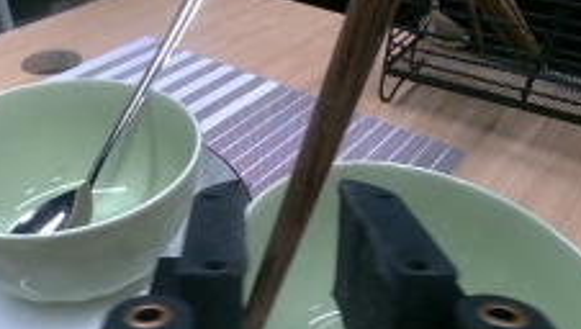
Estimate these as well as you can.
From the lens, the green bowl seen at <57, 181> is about 0.281m away.
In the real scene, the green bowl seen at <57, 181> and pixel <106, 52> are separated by 0.227m, point to point.
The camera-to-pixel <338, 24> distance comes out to 0.554m.
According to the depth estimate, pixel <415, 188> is 0.213m from the camera.
